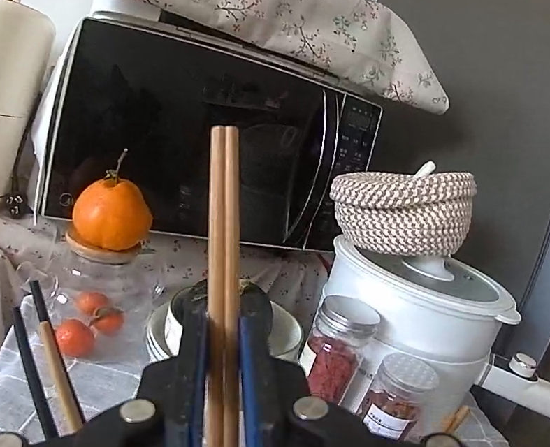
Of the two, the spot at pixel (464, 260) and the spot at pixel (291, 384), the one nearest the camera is the spot at pixel (291, 384).
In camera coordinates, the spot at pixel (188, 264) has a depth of 597 mm.
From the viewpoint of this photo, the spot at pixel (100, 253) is 400 mm away.
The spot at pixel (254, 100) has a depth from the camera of 534 mm.
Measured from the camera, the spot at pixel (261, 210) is 600 mm away.
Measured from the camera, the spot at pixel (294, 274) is 698 mm away.
